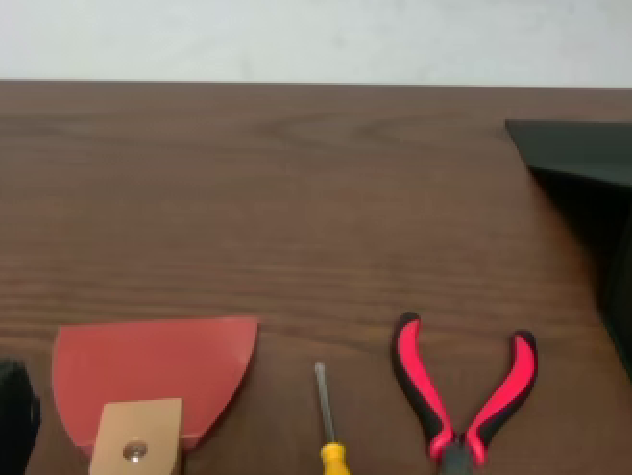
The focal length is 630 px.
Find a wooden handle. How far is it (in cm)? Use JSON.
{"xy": [135, 456], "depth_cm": 25.5}
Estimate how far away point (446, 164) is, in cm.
49.8
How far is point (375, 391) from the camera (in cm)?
30.4
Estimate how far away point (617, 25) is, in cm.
64.0
